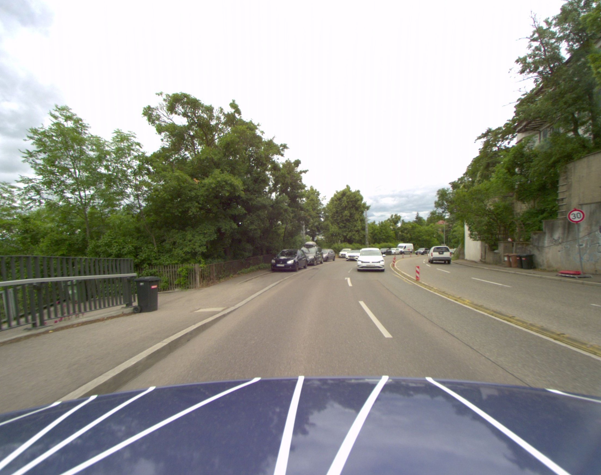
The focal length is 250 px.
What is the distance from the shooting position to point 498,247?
65.2ft

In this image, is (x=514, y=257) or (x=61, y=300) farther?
(x=514, y=257)

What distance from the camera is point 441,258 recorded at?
75.6ft

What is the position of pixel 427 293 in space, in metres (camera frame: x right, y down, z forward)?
(4.69, 2.06, 9.01)

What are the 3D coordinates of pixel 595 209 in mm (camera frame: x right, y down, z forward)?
(13065, -1226, 11041)

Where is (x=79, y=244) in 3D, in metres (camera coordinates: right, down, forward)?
(-9.12, 0.32, 10.32)

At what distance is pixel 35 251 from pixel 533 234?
25550mm

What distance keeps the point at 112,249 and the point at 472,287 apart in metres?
14.5

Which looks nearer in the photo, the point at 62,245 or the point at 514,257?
the point at 62,245

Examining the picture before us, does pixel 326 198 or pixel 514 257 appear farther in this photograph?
pixel 326 198

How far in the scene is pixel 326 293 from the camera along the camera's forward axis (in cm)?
928

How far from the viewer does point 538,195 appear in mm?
19908

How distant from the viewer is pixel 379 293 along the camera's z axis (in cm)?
912

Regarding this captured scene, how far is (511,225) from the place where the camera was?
1824cm

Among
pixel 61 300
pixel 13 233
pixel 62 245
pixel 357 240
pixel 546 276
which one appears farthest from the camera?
pixel 357 240

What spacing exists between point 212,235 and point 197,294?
2.86 m

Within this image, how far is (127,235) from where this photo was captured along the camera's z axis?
11.1 metres

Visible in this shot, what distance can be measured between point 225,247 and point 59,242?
20.9 feet

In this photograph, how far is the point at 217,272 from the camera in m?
11.7

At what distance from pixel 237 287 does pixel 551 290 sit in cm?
1247

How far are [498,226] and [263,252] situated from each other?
1934 cm

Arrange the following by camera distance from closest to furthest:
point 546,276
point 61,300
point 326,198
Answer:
1. point 61,300
2. point 546,276
3. point 326,198

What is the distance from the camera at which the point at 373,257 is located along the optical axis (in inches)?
696
